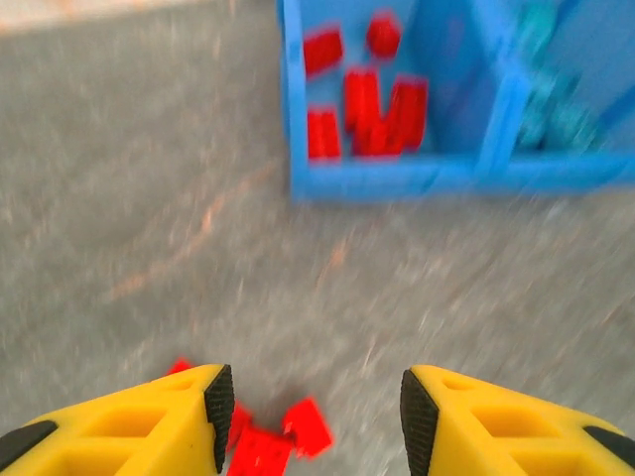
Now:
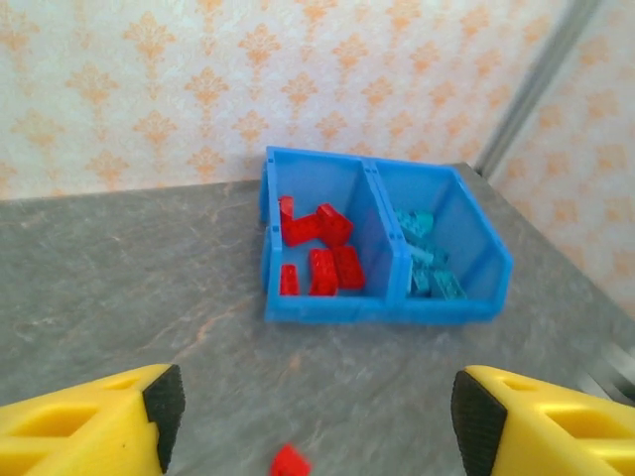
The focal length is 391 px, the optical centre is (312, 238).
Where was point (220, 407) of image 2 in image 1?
[238, 320]
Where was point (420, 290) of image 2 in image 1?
[528, 138]
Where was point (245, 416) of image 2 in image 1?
[272, 333]
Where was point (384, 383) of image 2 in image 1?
[467, 280]
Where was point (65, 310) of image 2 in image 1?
[27, 198]
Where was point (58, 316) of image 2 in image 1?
[18, 207]
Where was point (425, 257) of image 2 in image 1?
[540, 85]
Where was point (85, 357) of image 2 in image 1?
[59, 260]
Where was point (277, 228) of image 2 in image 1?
[297, 50]
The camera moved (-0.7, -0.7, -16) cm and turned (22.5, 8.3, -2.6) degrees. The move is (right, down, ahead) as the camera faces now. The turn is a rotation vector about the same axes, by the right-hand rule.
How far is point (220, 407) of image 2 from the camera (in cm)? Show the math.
Match in image 1: (238, 320)
Lens distortion: small
Corrected for the turn = (238, 320) rotated by (-22.5, -8.3, 2.6) degrees = (148, 508)
Shift in y = 508 - 407 = 101 px
Pixels from centre = 508 - 238 = 270 px
Depth = (focal length * move down - pixels from centre * move ahead) / shift = (391 * (-0.7) - 270 * (-16)) / 101 = (-273.7 - (-4320)) / 101 = 4046.3 / 101 = 40.1 cm
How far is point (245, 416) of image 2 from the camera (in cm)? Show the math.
Match in image 1: (272, 333)
Lens distortion: small
Corrected for the turn = (272, 333) rotated by (-22.5, -8.3, 2.6) degrees = (189, 526)
Shift in y = 526 - 416 = 110 px
Pixels from centre = 526 - 238 = 288 px
Depth = (focal length * move down - pixels from centre * move ahead) / shift = (391 * (-0.7) - 288 * (-16)) / 110 = (-273.7 - (-4608)) / 110 = 4334.3 / 110 = 39.4 cm
